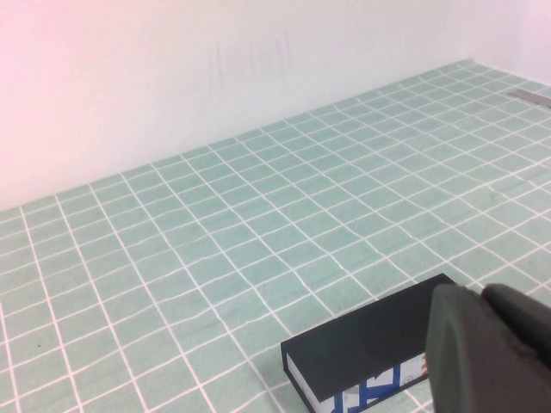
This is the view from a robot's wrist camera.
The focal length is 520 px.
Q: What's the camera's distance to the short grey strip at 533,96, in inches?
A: 31.2 in
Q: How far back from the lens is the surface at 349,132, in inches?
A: 30.2 in
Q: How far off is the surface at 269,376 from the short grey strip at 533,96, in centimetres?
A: 61.7 cm
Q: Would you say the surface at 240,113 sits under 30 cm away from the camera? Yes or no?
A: no
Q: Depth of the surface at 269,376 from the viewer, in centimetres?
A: 44.0 cm
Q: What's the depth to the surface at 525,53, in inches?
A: 38.1 in
